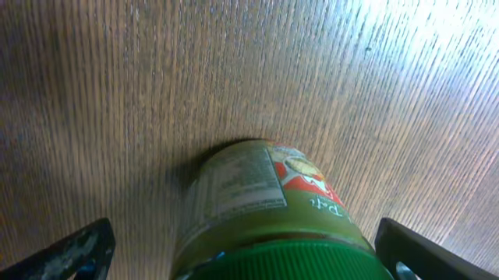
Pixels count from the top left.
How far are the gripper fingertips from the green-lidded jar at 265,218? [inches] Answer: approx. 1.3 in
